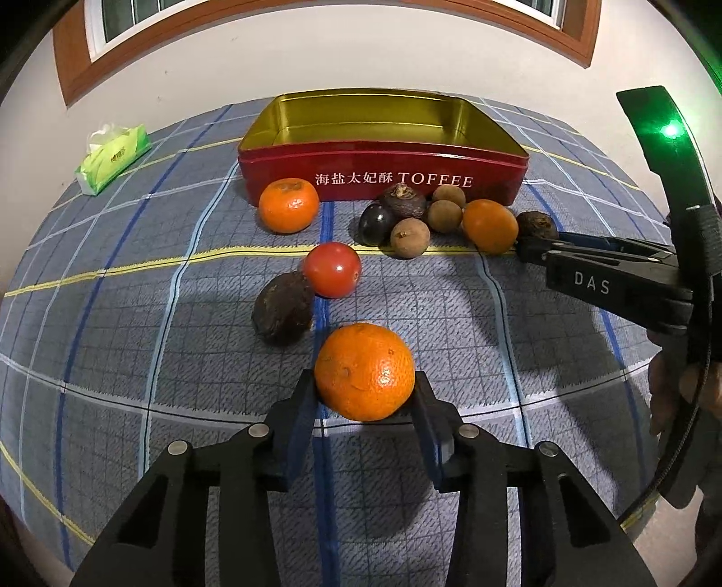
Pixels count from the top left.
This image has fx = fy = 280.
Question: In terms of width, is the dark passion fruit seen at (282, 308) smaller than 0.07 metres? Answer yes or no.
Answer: Yes

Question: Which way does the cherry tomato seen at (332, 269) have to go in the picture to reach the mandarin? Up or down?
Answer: Down

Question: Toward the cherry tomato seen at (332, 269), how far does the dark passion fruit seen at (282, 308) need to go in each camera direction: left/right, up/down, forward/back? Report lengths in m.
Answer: Right by 0.02 metres; up by 0.02 metres; forward by 0.01 metres

